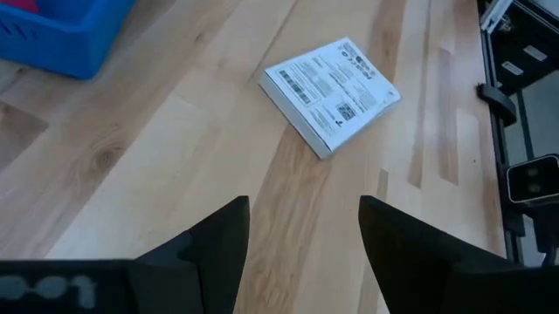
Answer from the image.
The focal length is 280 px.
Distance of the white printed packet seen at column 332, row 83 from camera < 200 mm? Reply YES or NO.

NO

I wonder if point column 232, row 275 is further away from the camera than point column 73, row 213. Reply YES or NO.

NO

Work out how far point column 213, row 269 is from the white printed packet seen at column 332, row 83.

About 208 mm apart.

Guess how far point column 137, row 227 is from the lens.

Looks like 159 mm.

